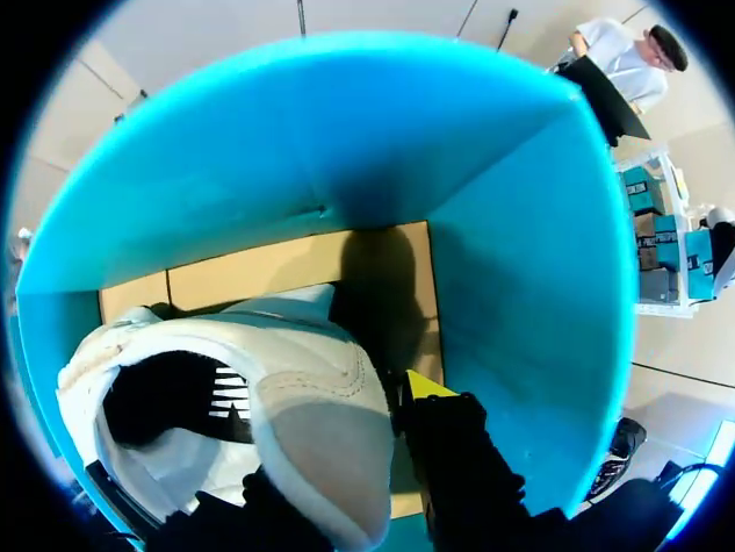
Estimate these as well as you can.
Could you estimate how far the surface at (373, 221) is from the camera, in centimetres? about 14.5 centimetres
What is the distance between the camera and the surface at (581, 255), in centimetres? about 4.4 centimetres
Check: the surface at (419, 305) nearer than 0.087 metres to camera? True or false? false
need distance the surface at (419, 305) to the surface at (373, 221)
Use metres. about 0.065 metres
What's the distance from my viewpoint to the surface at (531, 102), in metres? about 0.037 metres
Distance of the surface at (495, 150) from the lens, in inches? about 2.5 inches
